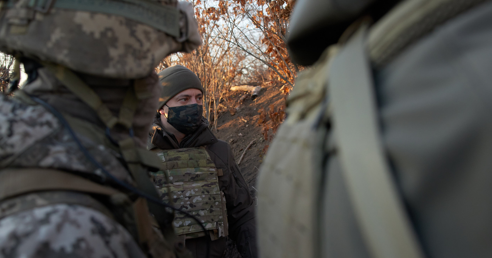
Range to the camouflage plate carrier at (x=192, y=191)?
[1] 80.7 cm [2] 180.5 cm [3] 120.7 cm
3
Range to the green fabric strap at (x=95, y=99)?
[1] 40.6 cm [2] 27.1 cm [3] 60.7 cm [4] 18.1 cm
3
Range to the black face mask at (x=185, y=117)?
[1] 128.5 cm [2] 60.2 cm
1
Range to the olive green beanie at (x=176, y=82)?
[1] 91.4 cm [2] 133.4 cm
2
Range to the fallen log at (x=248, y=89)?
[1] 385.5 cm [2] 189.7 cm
1
